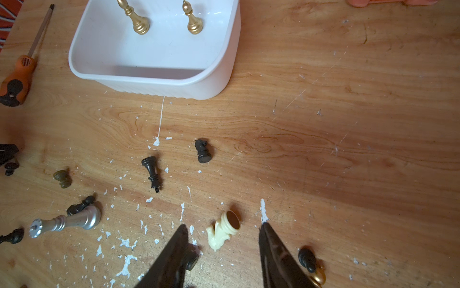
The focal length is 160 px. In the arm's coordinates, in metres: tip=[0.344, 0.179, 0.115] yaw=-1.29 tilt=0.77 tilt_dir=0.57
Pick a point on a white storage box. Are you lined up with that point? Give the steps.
White storage box: at (174, 87)
Going straight down, the gripper lands at: (248, 210)
Error right in the image ≈ -0.073 m
Error up in the image ≈ 0.126 m
Image right, in the arm's axes = (cos(yaw), sin(yaw)) = (cos(-1.29), sin(-1.29)) = (0.277, -0.961)
Image up, in the arm's axes = (-sin(yaw), cos(yaw)) = (0.961, 0.277)
Move = error right × image right + error up × image up = -0.073 × (0.277, -0.961) + 0.126 × (0.961, 0.277) = (0.101, 0.105) m
Goal = tip + move = (0.344, 0.179) + (0.101, 0.105) = (0.445, 0.284) m
Distance to move = √(0.101² + 0.105²) = 0.146 m
Lined up (within 0.02 m)? 0.146 ≥ 0.02, so no
